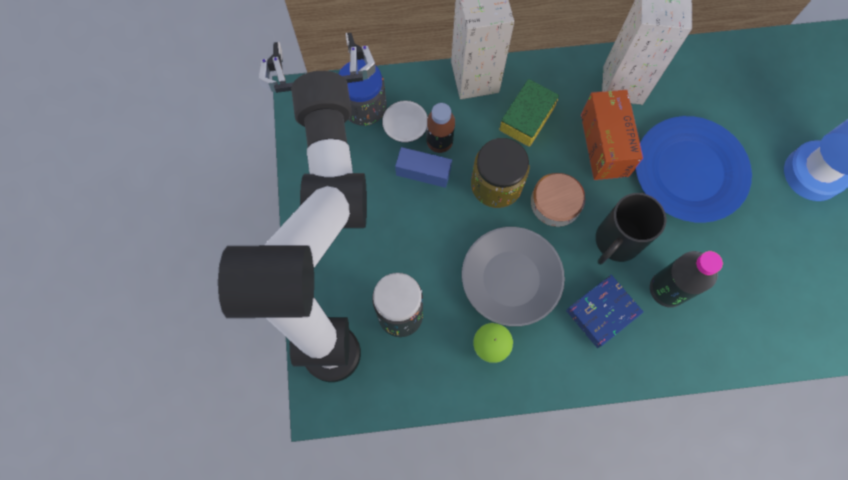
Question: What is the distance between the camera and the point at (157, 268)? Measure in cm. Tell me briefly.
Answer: Roughly 192.3 cm from the viewpoint.

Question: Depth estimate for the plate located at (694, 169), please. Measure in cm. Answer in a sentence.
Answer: It's about 111.0 cm away.

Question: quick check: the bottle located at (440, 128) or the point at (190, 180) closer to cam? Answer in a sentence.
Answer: The closer one is the bottle located at (440, 128).

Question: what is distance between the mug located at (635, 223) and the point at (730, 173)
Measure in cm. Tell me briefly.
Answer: Estimated: 19.3 cm.

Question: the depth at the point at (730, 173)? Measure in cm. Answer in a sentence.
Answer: The camera is 110.4 cm from the point at (730, 173).

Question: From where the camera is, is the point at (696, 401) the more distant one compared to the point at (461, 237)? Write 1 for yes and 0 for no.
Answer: 1

